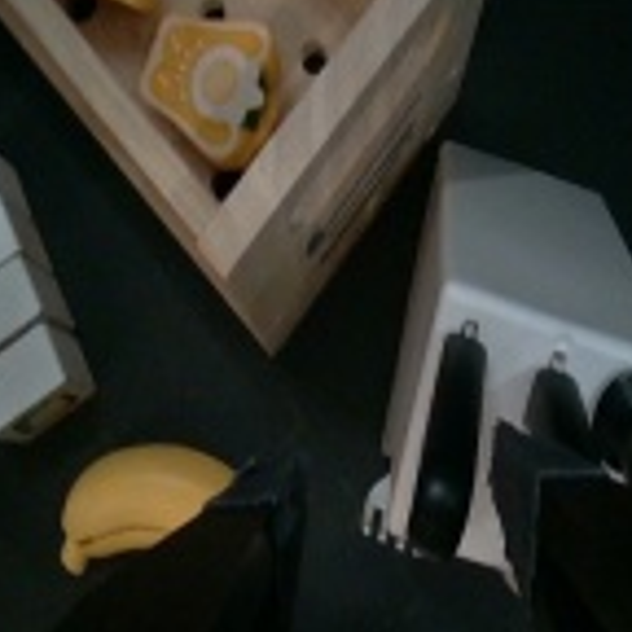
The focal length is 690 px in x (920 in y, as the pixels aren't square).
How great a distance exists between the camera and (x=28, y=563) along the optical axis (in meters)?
0.306

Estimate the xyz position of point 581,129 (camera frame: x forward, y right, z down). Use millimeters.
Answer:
(316, 123, -65)

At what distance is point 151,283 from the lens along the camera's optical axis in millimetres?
318

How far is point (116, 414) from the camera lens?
312 mm

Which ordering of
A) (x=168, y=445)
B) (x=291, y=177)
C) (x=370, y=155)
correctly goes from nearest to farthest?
(x=291, y=177) < (x=370, y=155) < (x=168, y=445)

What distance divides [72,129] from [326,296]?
0.428ft

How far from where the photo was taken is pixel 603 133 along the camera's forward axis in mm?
315

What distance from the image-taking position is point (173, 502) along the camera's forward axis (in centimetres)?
27.7

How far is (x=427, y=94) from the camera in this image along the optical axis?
0.264m

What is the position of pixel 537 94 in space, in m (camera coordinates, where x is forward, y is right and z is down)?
(0.319, 0.103, -0.077)

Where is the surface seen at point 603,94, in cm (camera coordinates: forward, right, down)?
(31.7, 13.4, -7.7)

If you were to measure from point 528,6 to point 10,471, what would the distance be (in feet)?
0.935

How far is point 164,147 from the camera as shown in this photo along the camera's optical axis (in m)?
0.251

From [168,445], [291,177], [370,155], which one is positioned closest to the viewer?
[291,177]

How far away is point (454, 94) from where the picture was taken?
30.6 cm

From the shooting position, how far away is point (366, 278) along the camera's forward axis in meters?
0.313

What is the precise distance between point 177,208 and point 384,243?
103 mm

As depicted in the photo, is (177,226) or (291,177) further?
(177,226)

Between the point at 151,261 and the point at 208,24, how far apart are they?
0.267ft

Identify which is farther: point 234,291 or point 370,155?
point 370,155

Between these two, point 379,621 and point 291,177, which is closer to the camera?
point 291,177

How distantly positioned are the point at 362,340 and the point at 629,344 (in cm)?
15.0

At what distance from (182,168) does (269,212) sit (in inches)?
2.74
